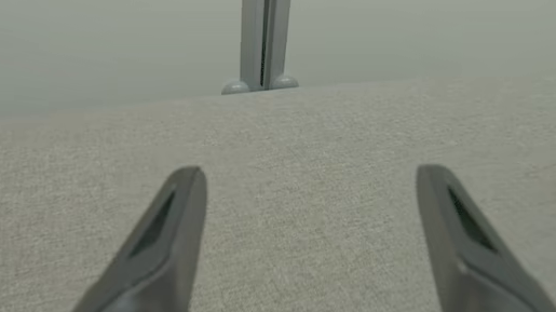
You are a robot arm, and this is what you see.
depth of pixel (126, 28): 63.7cm.
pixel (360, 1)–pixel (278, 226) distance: 54.2cm.
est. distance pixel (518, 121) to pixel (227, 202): 23.3cm.
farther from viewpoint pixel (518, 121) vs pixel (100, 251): Pixel (518, 121).
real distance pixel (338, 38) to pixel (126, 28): 28.5cm.
